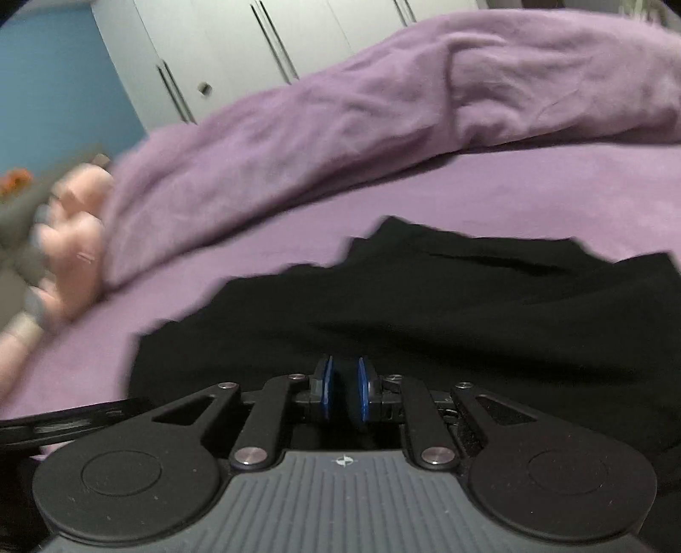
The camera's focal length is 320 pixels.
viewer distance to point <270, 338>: 21.2 cm
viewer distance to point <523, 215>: 23.6 cm
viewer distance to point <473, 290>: 18.3 cm
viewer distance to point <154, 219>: 51.9 cm
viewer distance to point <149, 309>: 40.5 cm
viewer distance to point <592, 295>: 13.3 cm
